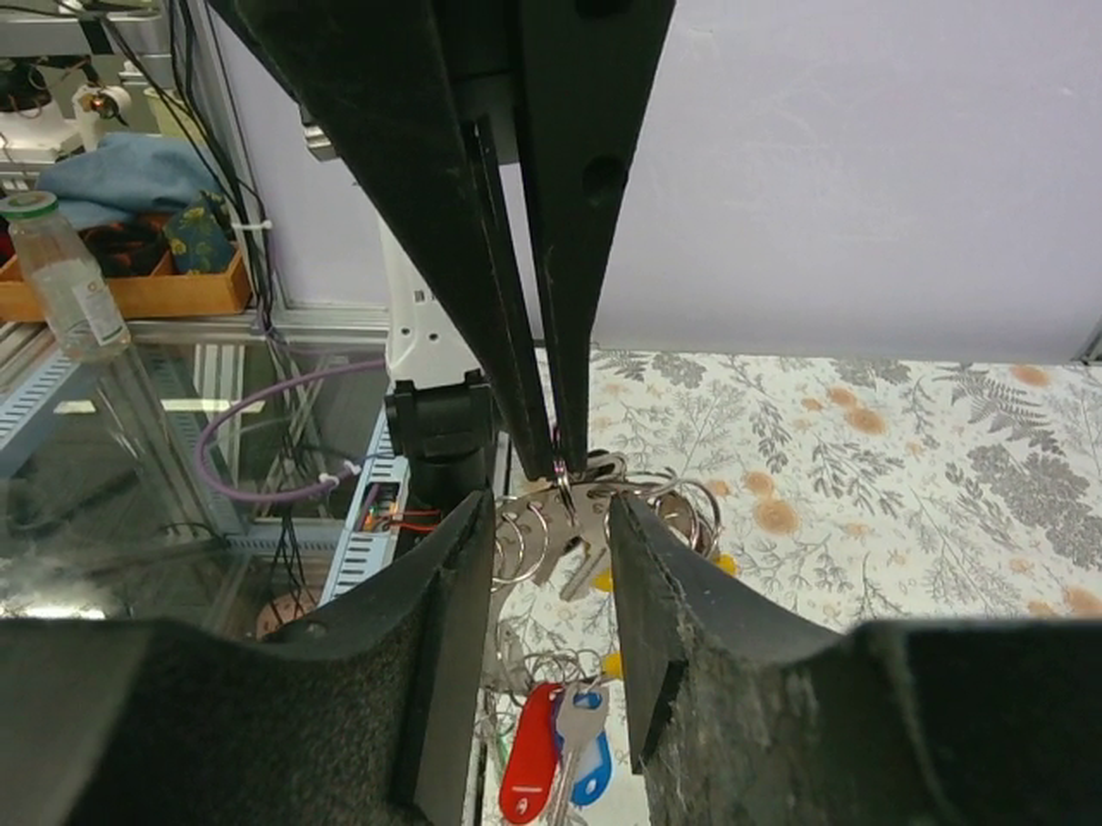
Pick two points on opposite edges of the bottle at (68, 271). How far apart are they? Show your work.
Physical span ≈ 6.0 cm
Edges: (35, 289), (93, 259)
Span in the image = √((93 - 35)² + (289 - 259)²) = 65 px
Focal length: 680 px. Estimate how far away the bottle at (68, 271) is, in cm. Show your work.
Distance = focal length × physical span / span in the image = 680 × 6.0 / 65 = 62.8 cm
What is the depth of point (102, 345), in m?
0.70
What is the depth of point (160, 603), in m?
0.50
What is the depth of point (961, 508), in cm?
59.4
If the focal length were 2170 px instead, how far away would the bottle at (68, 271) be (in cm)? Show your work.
Distance = focal length × physical span / span in the image = 2170 × 6.0 / 65 = 200.3 cm
